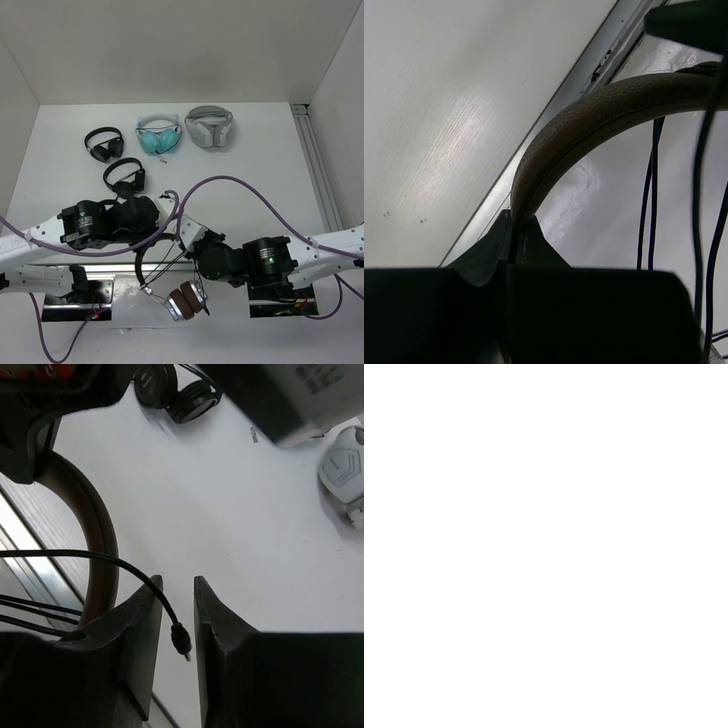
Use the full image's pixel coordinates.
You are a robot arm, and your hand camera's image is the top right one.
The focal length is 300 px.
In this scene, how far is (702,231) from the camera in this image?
374 millimetres

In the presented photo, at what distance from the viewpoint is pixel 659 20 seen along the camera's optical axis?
0.099m

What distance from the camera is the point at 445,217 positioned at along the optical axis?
0.342 meters

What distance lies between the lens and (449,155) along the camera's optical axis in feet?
1.064

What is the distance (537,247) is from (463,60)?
0.265 metres

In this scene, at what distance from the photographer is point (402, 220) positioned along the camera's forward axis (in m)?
0.337

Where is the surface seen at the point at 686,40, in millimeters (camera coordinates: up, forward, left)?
(45, 97, -45)

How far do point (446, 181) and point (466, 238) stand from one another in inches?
2.87

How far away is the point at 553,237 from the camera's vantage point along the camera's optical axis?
0.356m

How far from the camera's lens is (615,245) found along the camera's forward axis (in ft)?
1.203

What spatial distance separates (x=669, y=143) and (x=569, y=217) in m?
0.139

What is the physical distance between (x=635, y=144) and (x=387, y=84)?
272mm

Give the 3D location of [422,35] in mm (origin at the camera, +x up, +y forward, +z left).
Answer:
(147, 292, 124)

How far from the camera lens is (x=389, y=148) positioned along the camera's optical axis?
316mm

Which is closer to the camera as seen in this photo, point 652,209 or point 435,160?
point 435,160

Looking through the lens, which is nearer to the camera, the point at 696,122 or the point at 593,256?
the point at 696,122

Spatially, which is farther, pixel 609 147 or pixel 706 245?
pixel 706 245

